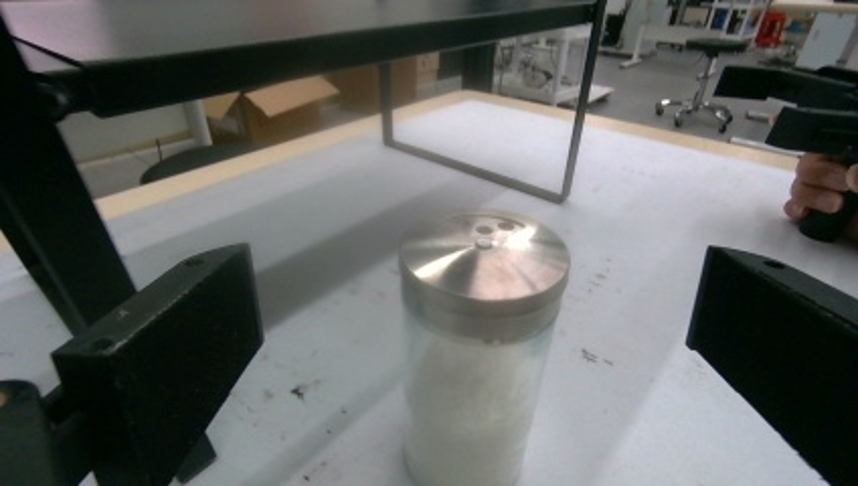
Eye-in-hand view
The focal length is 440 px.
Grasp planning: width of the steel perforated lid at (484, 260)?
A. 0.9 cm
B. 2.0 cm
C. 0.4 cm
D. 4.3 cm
D

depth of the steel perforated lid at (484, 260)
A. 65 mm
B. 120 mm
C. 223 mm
B

